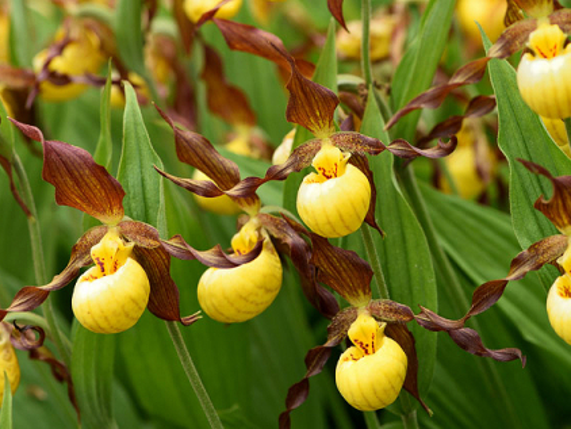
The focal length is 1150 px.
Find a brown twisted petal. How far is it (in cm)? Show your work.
Position in the image: (183, 246)
Opposite edges: (119, 230), (253, 259)
Span in the image = √((253 - 119)² + (259 - 230)²) = 137 px
Actual span ≈ 4.3 cm
Depth = focal length × actual span / span in the image = 1150 × 4.3 / 137 = 36.1 cm
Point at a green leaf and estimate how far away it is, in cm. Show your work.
Position in the image: (401, 245)
Opposite edges: (368, 99), (425, 389)
Span in the image = √((425 - 368)² + (389 - 99)²) = 296 px
Actual span ≈ 10.0 cm
Depth = focal length × actual span / span in the image = 1150 × 10.0 / 296 = 38.9 cm
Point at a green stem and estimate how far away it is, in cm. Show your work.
Position in the image: (39, 263)
Opposite edges: (18, 154), (66, 363)
Span in the image = √((66 - 18)² + (363 - 154)²) = 214 px
Actual span ≈ 7.4 cm
Depth = focal length × actual span / span in the image = 1150 × 7.4 / 214 = 39.8 cm
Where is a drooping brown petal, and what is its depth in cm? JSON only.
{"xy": [34, 291], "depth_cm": 36.7}
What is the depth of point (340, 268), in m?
0.362
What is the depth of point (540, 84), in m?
0.331
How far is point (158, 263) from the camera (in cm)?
37.6
